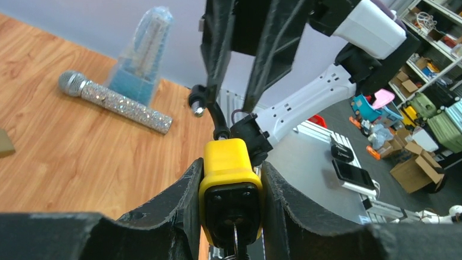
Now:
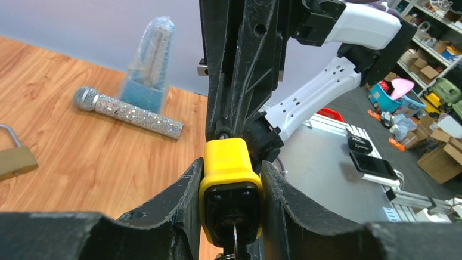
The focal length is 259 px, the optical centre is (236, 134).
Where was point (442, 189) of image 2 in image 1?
[410, 199]
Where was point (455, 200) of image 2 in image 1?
[424, 213]
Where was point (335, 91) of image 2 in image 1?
[328, 100]
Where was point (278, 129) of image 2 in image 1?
[266, 133]
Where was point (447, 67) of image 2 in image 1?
[426, 83]
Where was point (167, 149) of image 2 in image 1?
[153, 143]
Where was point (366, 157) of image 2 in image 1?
[347, 165]
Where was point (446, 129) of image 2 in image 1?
[420, 142]
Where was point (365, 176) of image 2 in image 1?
[344, 184]
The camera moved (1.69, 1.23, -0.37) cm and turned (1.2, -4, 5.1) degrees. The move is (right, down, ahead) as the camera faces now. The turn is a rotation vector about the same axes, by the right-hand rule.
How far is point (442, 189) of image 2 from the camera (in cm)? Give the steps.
Match in image 1: (410, 199)
Lens distortion: small
Corrected for the turn = (410, 199) rotated by (-1.2, 4, -5.1) degrees = (444, 191)
Shift in x = 444 − 442 = 2 px, too small to triangulate
Depth by eye ≈ 261.0 cm
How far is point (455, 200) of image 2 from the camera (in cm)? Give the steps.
Match in image 1: (424, 213)
Lens distortion: small
Corrected for the turn = (424, 213) rotated by (-1.2, 4, -5.1) degrees = (462, 205)
Shift in x = 462 − 455 = 7 px, too small to triangulate
Depth by eye ≈ 81.7 cm
